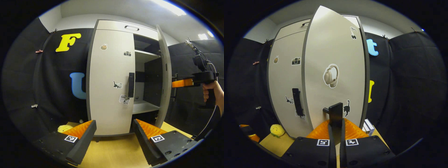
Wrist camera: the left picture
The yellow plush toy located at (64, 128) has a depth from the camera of 477 millimetres.
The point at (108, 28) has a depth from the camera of 380 millimetres.
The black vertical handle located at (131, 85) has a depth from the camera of 381 millimetres.
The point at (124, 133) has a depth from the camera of 441 millimetres.
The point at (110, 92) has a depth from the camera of 403 millimetres.
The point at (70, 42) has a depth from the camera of 668 millimetres.
